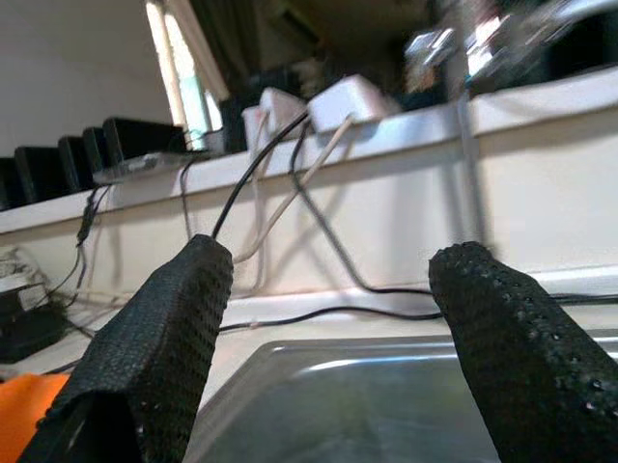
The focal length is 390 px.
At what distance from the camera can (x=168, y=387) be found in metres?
0.063

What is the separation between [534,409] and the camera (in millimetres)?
62

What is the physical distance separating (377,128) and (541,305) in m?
0.389

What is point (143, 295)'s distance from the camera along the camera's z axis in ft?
0.235

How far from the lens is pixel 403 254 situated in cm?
48.0

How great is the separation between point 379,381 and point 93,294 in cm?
53.6

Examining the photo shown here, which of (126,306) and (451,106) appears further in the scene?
(451,106)

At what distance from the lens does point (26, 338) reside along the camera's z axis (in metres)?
0.616

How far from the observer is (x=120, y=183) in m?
0.586

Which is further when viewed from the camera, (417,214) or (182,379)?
(417,214)

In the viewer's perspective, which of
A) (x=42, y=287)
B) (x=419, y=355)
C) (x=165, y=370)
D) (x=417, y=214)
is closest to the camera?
(x=165, y=370)

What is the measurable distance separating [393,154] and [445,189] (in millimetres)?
74

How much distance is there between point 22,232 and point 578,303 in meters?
0.914

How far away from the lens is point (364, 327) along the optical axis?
46.8 cm

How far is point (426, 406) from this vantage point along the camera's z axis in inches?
15.07

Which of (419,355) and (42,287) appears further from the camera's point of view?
(42,287)

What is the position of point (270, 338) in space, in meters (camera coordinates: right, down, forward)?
(-0.051, 0.146, 0.499)

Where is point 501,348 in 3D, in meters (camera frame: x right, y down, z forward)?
(0.035, 0.023, 0.070)

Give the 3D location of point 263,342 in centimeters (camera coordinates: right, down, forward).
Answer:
(-5.9, 15.0, 49.0)

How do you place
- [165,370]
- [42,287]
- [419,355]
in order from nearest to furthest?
1. [165,370]
2. [419,355]
3. [42,287]

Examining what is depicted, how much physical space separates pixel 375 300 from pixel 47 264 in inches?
24.88

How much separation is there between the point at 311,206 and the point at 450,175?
16.8 cm

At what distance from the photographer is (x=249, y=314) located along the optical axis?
554 millimetres
